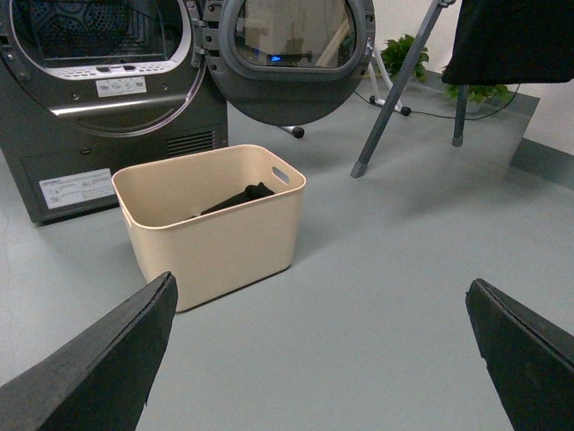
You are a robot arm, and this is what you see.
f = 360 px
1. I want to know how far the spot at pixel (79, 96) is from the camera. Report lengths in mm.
903 millimetres
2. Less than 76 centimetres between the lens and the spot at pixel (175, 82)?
Nope
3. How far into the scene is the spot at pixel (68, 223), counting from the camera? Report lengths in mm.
1003 millimetres
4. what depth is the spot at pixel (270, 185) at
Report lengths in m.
0.957 metres
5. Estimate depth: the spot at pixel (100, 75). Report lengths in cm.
91.8 centimetres
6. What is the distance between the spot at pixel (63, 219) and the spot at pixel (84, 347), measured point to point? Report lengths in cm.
113.5 centimetres
